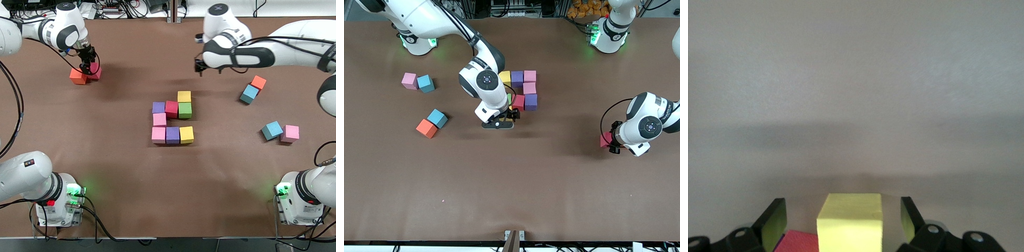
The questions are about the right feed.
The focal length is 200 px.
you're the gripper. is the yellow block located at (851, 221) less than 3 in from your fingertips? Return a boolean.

True

